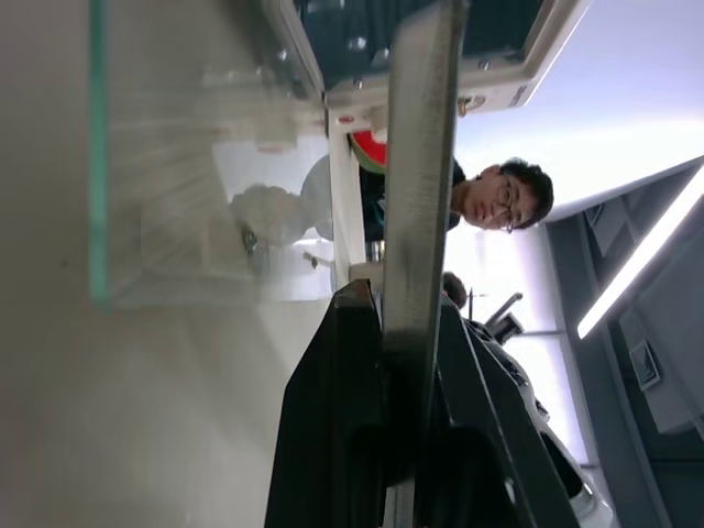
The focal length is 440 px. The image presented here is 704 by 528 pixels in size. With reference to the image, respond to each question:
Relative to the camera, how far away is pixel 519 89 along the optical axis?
35.9 cm

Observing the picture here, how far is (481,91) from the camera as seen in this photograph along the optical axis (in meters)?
0.362

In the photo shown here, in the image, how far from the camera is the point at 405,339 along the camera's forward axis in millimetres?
63

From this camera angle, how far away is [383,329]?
0.216ft

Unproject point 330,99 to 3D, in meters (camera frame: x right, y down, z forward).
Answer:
(-0.019, -0.153, 0.399)

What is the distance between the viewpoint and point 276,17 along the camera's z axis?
0.875 ft

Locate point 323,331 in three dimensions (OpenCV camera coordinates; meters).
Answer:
(-0.005, 0.011, 0.075)

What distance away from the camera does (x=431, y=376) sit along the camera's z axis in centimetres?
6.2

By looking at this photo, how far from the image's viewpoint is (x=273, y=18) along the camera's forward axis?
0.268 metres

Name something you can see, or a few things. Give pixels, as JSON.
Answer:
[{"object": "person", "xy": [501, 198]}]

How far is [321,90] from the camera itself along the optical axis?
0.382 metres
